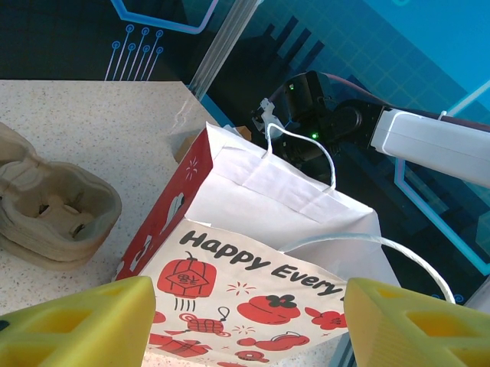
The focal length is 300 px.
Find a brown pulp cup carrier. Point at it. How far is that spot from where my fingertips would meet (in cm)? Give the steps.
Where the fingertips would meet: at (249, 292), depth ≈ 9.3 cm
Brown pulp cup carrier: at (60, 212), depth ≈ 35.4 cm
Ahead = object depth − fingertip depth = 35.4 − 9.3 = 26.1 cm
Right of the fingertips ≈ -22.3 cm
Down from the fingertips ≈ 0.1 cm
Total distance = √(ahead² + right² + down²) = √(26.1² + (-22.3)² + 0.1²) = 34.3 cm
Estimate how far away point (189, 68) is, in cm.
79.7
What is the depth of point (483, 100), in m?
0.521
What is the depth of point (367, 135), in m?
0.386
